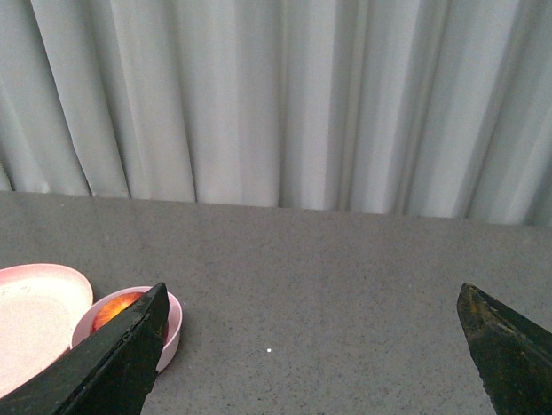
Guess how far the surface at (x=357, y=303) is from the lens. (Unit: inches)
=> 19.3 inches or so.
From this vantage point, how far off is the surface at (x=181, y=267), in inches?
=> It's roughly 22.1 inches from the lens.
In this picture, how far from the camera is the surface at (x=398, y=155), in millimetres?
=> About 662 millimetres.
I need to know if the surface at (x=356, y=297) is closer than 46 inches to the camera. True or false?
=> true
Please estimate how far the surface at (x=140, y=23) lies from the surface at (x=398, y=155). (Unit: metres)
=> The distance is about 0.494 metres.
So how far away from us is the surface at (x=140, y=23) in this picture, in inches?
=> 21.9 inches.
